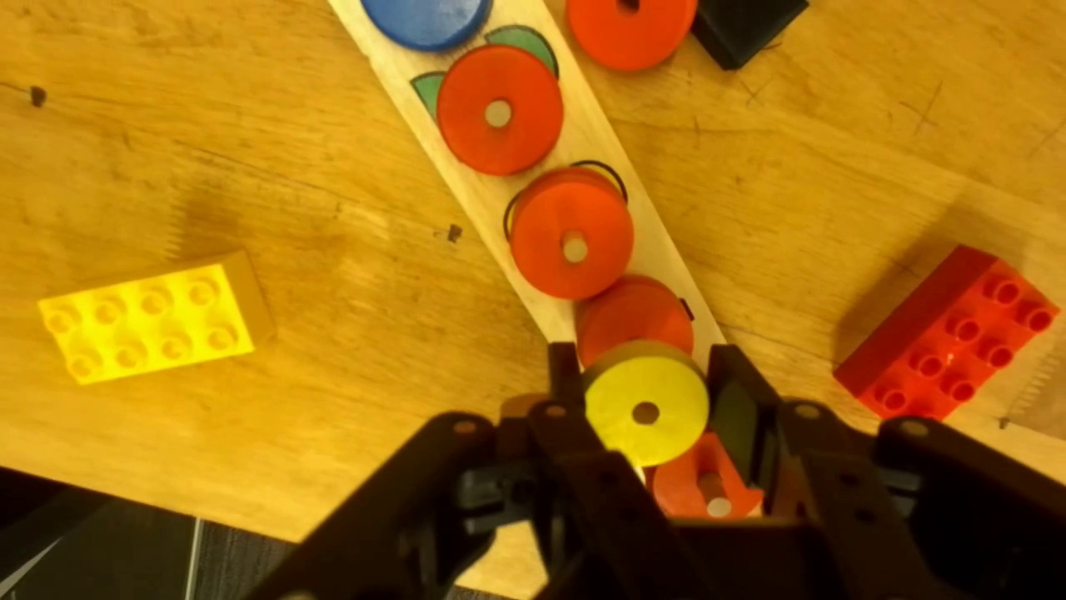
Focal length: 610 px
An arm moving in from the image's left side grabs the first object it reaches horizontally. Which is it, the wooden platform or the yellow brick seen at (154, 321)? The yellow brick.
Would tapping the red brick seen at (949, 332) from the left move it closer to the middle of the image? No.
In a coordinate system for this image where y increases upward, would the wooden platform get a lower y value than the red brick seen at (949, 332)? No.
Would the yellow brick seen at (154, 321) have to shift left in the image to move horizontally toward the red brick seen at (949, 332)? No.
